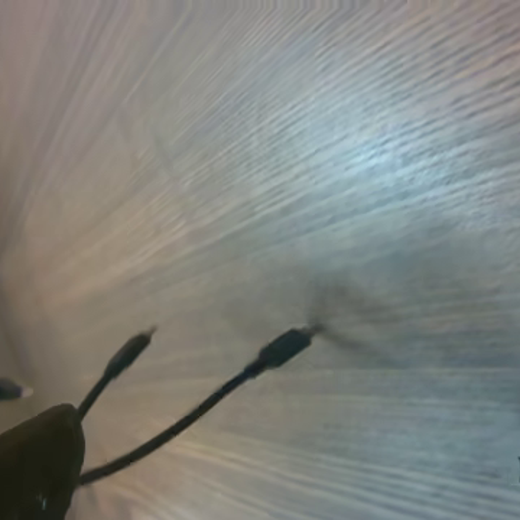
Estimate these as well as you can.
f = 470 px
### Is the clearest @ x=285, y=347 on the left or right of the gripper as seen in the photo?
Confirmed: left.

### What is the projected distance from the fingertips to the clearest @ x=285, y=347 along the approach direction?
Around 0.124 m forward.

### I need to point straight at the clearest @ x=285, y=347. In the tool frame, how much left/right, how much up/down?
Go 0.013 m left and 0.067 m down.

